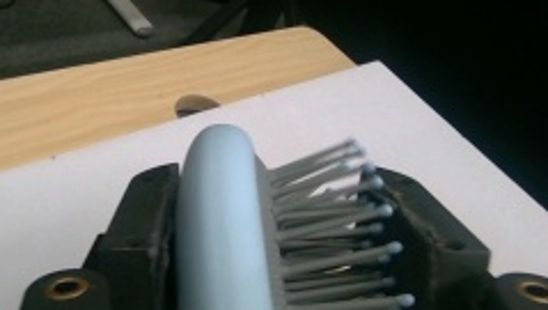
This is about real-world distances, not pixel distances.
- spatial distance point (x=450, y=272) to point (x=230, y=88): 40.1 cm
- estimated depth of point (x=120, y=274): 7.1 cm
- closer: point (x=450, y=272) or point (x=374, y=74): point (x=450, y=272)
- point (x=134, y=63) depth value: 43.3 cm
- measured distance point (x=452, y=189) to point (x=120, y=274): 43.2 cm
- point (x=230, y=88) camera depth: 46.5 cm
